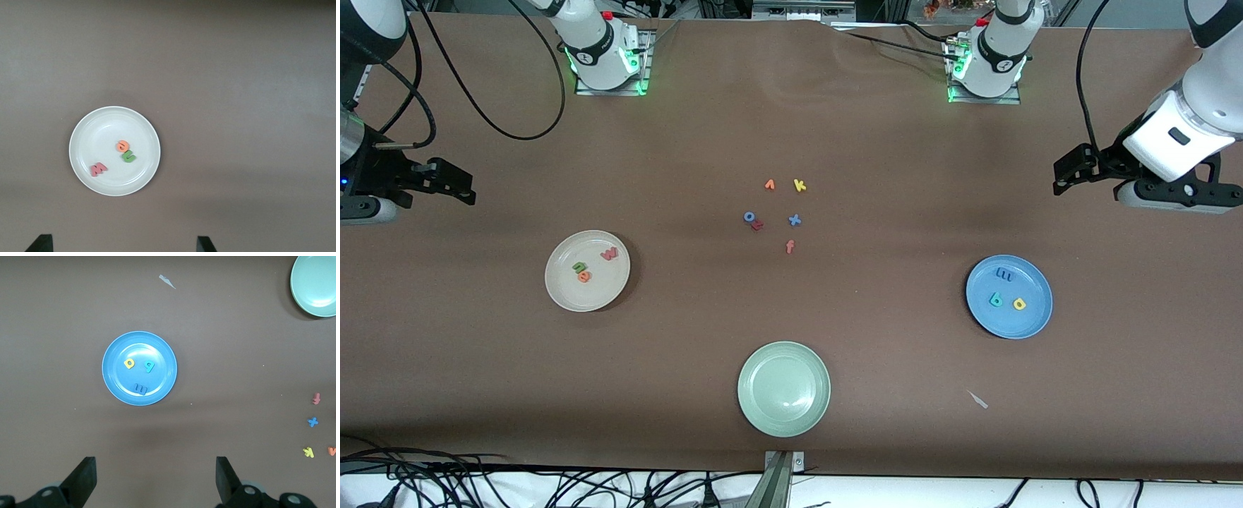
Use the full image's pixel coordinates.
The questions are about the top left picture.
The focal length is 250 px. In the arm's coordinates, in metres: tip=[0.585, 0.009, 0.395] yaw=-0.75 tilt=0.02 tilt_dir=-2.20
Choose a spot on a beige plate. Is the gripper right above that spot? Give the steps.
Beige plate: pixel (87, 135)
Where the gripper would land: (136, 155)
Gap right in the image ≈ -0.107 m
Gap up in the image ≈ 0.048 m
Image right, in the arm's axes = (cos(yaw), sin(yaw)) = (cos(-0.75), sin(-0.75)) = (0.732, -0.682)
Image up, in the arm's axes = (-sin(yaw), cos(yaw)) = (0.682, 0.732)
Move = gap right · image right + gap up · image up = -0.107 · (0.732, -0.682) + 0.048 · (0.682, 0.732) = (-0.046, 0.108) m
New position = tip + move = (0.585, 0.009) + (-0.046, 0.108) = (0.539, 0.117) m
Length of the move = √((-0.046)² + 0.108²) = 0.117 m
Lined up (within 0.02 m)? 0.117 ≥ 0.02, so no
